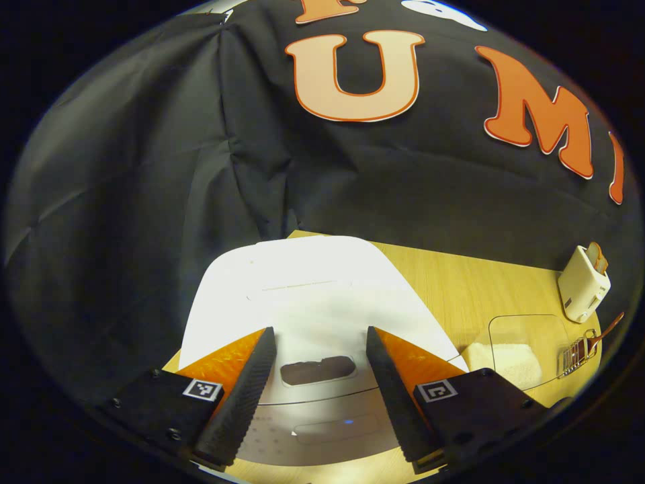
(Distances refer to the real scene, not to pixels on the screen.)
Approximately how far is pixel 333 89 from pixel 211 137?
12.98 inches

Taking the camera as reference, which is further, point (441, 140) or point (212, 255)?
point (212, 255)

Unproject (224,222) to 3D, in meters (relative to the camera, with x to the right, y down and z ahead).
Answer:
(-0.264, -0.059, 0.533)

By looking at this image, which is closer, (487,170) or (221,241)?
(487,170)

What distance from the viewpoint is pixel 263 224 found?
0.577 m

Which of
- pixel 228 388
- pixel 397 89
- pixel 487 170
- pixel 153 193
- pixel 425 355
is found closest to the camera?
pixel 228 388

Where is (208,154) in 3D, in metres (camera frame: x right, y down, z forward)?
(-0.287, -0.254, 0.449)

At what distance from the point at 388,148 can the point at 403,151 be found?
2.9cm

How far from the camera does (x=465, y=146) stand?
29.2 centimetres

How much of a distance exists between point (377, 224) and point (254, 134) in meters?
0.396

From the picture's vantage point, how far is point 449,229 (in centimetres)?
44.0

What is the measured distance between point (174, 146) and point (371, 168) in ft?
1.537

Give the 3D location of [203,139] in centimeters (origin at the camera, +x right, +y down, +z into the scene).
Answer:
(-30.0, -29.8, 42.9)

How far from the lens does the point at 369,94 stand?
29.6 centimetres

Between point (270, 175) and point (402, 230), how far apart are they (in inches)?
14.48

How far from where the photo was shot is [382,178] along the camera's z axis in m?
0.414

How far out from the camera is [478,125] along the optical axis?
0.820ft

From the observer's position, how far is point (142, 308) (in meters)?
0.392

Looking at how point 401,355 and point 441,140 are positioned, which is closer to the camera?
point 401,355

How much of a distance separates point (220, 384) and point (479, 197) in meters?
0.502

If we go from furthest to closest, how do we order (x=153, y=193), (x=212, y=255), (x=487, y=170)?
(x=212, y=255), (x=153, y=193), (x=487, y=170)

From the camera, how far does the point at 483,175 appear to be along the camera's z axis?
12.36 inches

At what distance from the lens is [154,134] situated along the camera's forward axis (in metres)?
0.329
